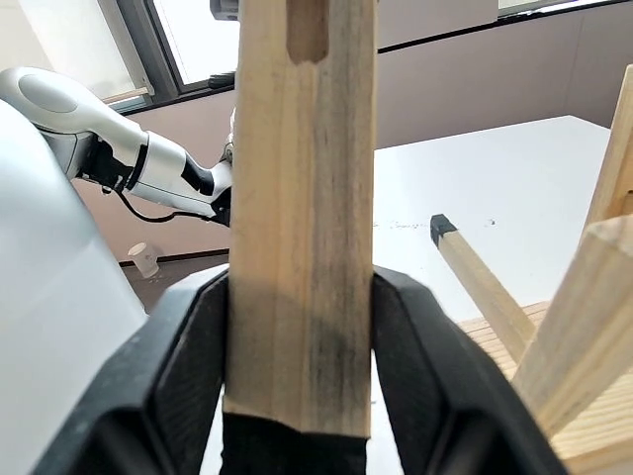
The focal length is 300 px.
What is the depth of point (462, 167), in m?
0.662
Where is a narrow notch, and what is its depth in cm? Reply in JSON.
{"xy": [308, 30], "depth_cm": 9.3}
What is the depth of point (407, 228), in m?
0.521
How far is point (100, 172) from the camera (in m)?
0.334
